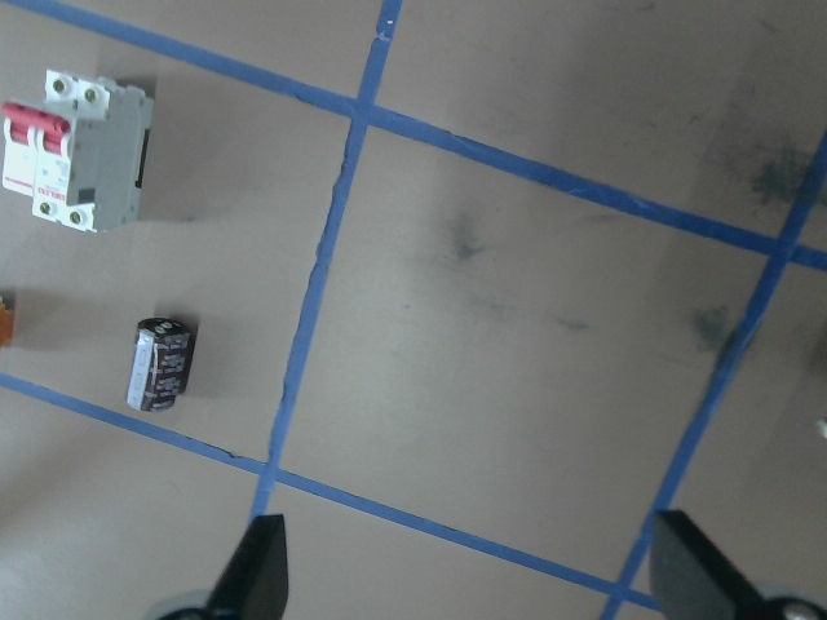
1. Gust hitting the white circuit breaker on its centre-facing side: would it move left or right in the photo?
left
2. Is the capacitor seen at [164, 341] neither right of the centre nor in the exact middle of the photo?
yes
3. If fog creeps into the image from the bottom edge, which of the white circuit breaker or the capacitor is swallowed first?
the capacitor
